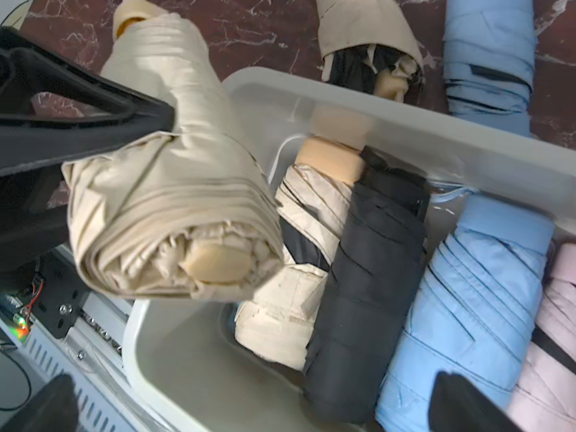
[request] is the white storage box at (498, 159) more right than the gripper fingers
A. Yes
B. No
[reply] A
[request] Please report the distance between the lens and the rolled cream umbrella at (175, 183).
A. 27.1cm
B. 12.4cm
[reply] B
[request] Find the gripper displacement, left-right and up-down in the camera view, that aligns it with the rolled cream umbrella at (175, 183).
A. left 2.5cm; down 2.7cm
B. right 2.5cm; up 2.7cm
C. left 2.5cm; up 2.7cm
D. right 2.5cm; down 2.7cm
[reply] C
[request] How far is it, along the gripper's heading, from the fingertips to the white storage box at (498, 159)?
A. 5.3cm
B. 12.8cm
C. 8.2cm
D. 19.8cm
[reply] B
